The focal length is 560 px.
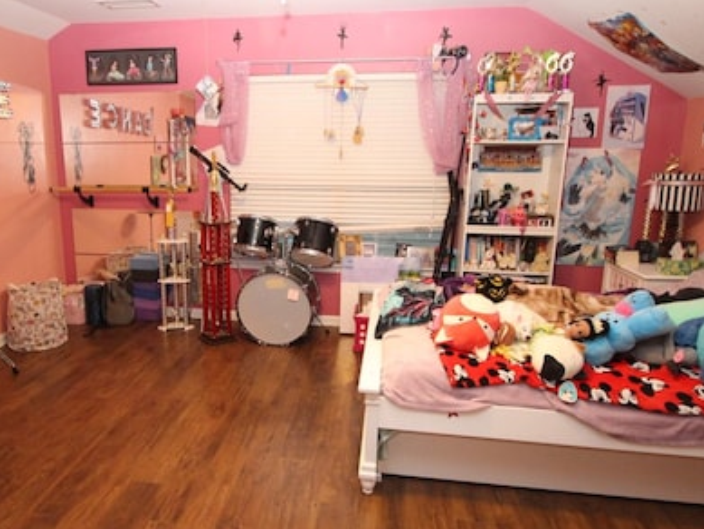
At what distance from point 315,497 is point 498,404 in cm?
86

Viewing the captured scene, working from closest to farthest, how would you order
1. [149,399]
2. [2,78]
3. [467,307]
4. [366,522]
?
[366,522]
[467,307]
[149,399]
[2,78]

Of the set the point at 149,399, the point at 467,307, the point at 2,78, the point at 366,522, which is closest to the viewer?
the point at 366,522

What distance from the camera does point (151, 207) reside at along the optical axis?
180 inches

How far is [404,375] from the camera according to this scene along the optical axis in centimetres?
238

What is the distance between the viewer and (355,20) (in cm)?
423

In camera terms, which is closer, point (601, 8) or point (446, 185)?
point (601, 8)

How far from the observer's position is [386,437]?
2508 millimetres

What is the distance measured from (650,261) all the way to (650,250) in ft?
0.24

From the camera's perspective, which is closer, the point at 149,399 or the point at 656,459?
the point at 656,459

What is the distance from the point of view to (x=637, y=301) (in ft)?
8.97

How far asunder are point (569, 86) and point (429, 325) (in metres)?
2.29

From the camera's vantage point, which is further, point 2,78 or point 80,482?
point 2,78

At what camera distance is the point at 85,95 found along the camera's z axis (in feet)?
14.5

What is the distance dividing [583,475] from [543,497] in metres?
0.19

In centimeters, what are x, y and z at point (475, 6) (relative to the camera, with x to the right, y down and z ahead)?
(85, -182, 415)

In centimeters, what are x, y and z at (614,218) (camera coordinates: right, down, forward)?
(191, -33, 439)

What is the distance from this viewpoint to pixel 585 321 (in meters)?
2.50

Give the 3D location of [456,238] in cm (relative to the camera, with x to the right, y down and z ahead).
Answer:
(79, -20, 445)

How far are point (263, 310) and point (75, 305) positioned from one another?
167 centimetres

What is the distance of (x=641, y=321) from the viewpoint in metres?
2.51

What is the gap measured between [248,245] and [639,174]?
2894 millimetres

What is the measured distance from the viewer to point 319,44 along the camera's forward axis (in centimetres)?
429
